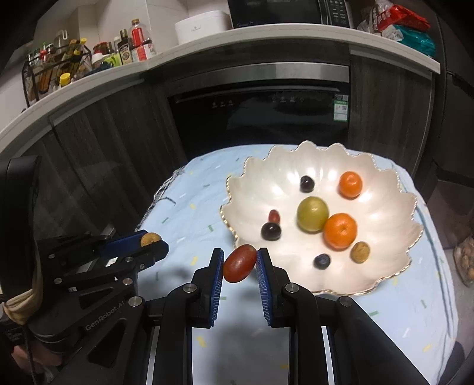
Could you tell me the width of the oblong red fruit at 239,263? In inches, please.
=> About 0.7 in
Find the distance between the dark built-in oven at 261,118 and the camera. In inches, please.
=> About 20.3 in
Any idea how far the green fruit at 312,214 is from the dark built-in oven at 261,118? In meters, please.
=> About 0.401 m
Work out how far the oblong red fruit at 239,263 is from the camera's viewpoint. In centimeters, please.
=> About 11.1 cm
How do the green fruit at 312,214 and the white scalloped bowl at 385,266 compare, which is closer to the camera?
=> The white scalloped bowl
